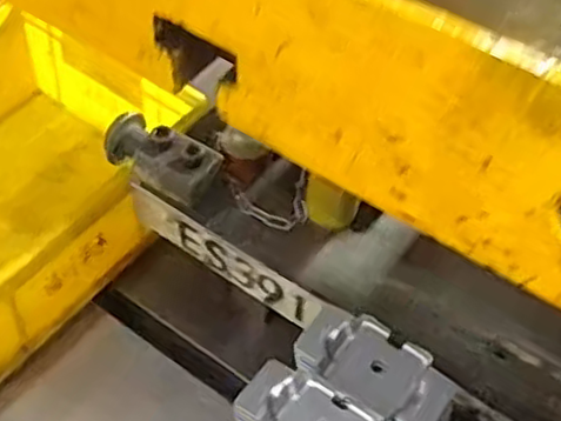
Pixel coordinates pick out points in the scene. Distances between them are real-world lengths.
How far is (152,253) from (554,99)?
1.931 ft

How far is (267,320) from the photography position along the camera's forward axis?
695mm

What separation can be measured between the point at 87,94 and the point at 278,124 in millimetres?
569

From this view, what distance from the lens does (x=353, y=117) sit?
272mm

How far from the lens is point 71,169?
0.797 m

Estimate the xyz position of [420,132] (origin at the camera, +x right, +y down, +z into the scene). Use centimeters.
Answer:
(4.4, -2.5, 25.8)

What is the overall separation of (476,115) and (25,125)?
2.212ft

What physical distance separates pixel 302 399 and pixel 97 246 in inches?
11.07

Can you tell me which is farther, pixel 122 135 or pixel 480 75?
pixel 122 135

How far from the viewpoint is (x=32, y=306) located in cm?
64.3

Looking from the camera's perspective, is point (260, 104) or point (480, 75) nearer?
point (480, 75)

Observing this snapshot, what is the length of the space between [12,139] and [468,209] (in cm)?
64.8

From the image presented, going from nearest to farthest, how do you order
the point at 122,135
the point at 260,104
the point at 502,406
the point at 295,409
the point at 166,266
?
the point at 260,104
the point at 295,409
the point at 502,406
the point at 122,135
the point at 166,266

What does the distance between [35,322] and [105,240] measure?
3.62 inches

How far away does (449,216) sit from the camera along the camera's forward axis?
0.276 metres

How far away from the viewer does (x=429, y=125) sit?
25.4cm

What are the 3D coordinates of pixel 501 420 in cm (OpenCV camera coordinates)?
(14.2, 13.6, 53.9)

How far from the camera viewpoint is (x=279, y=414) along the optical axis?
1.510 ft

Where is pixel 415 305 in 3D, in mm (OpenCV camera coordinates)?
(94, 67, 579)

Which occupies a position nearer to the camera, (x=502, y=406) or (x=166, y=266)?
(x=502, y=406)

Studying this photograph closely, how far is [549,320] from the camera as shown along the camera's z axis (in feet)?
2.001

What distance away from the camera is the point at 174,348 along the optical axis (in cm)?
70.4

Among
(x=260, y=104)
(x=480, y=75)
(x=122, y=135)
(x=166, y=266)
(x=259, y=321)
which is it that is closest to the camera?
(x=480, y=75)
